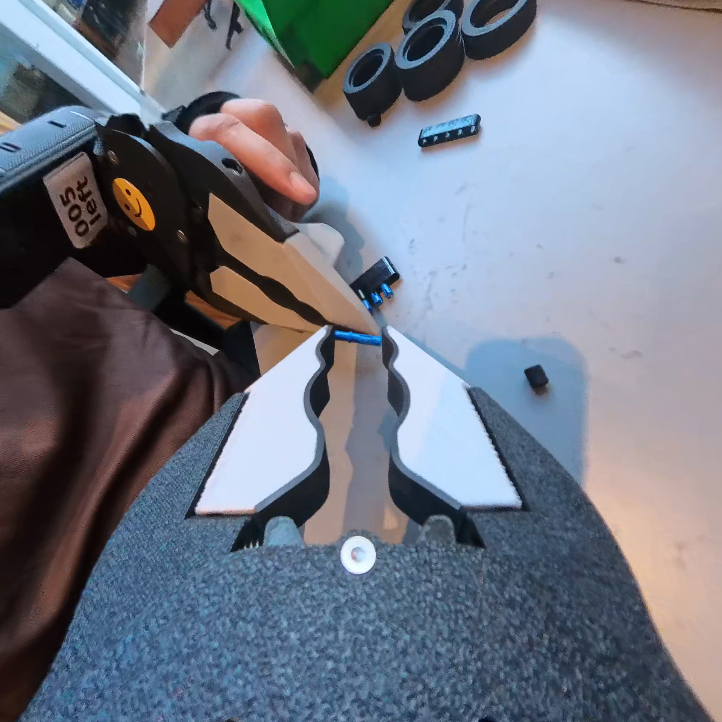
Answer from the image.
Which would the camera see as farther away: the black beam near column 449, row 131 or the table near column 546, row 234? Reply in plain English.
The farther one is the black beam.
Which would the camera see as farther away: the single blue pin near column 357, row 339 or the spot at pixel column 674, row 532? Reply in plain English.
The farther one is the single blue pin near column 357, row 339.
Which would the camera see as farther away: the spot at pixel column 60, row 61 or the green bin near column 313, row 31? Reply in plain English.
The farther one is the spot at pixel column 60, row 61.
